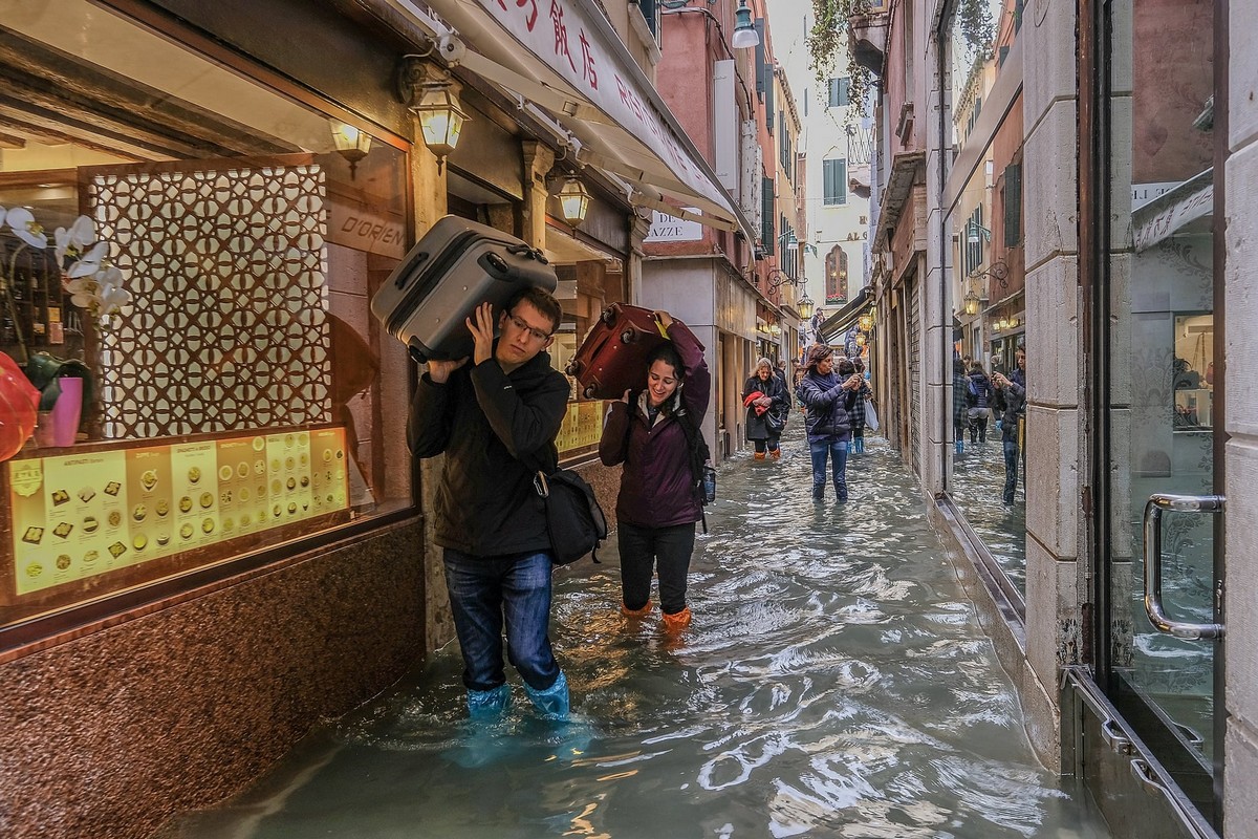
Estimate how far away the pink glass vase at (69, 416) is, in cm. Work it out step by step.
Edges: (71, 376), (62, 447)
Actual size ≈ 25.2 cm
Apparent size = √((71 − 62)² + (447 − 376)²) = 72 px
Focal length ≈ 890 px
Depth = focal length × actual size / apparent size = 890 × 25.2 / 72 = 311.5 cm
